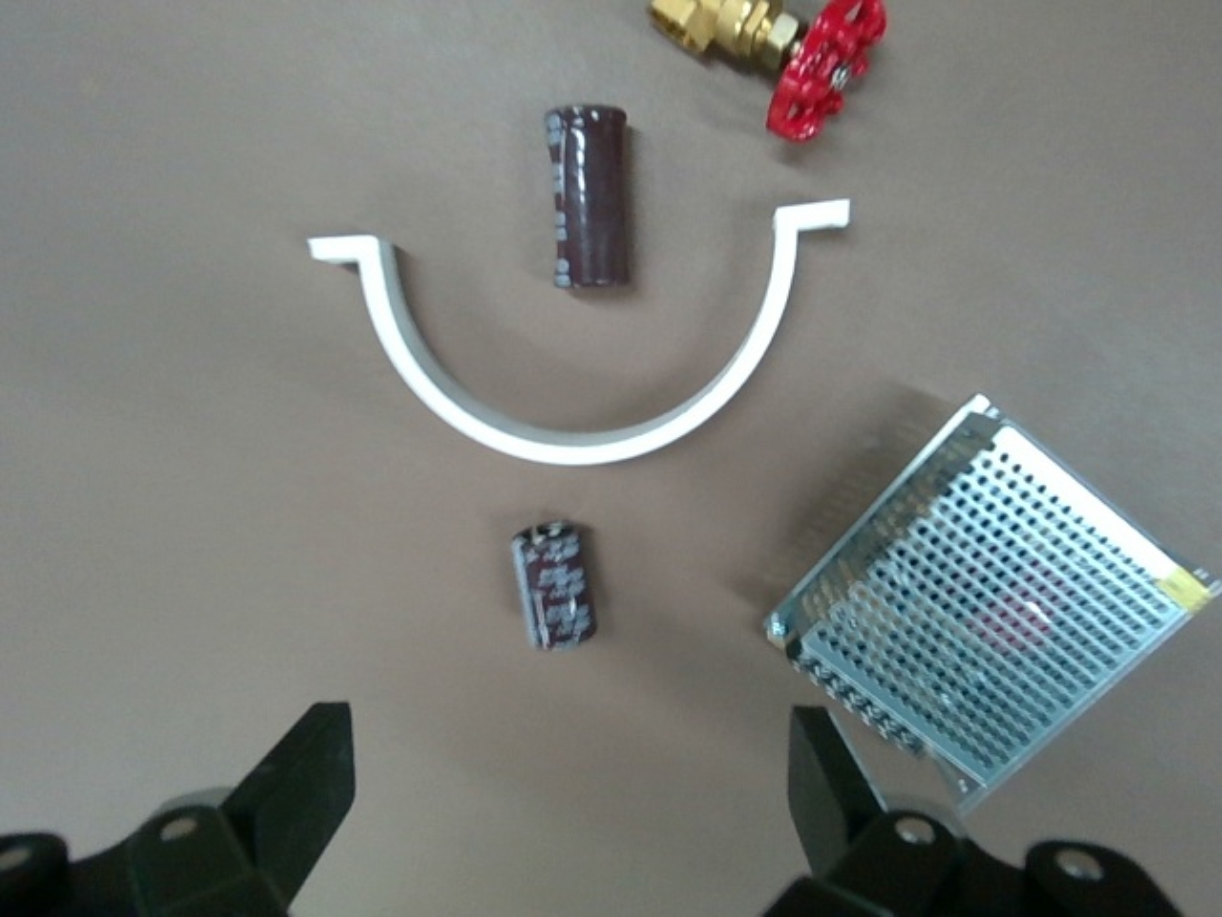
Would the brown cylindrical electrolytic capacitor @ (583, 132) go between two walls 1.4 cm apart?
Nope.
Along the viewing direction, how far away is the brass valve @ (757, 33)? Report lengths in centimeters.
24
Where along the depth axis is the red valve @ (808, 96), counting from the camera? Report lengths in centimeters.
23
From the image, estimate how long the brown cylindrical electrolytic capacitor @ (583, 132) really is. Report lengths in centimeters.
6
